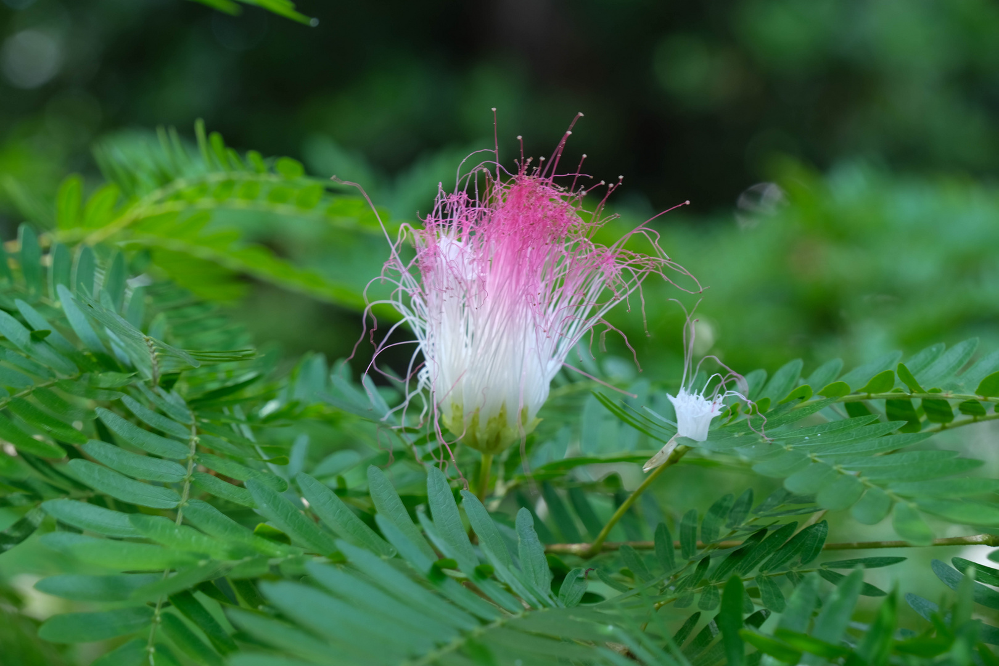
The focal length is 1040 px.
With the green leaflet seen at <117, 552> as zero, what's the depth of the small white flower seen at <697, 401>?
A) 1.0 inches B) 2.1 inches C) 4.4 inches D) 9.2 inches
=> A
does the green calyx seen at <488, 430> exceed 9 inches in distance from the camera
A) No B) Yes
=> A
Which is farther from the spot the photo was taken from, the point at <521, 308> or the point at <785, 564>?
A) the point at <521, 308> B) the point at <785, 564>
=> A
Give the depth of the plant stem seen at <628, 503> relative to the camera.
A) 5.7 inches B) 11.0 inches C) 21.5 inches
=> A
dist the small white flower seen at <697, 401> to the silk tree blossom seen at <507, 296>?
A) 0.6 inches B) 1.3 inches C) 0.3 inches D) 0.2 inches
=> B
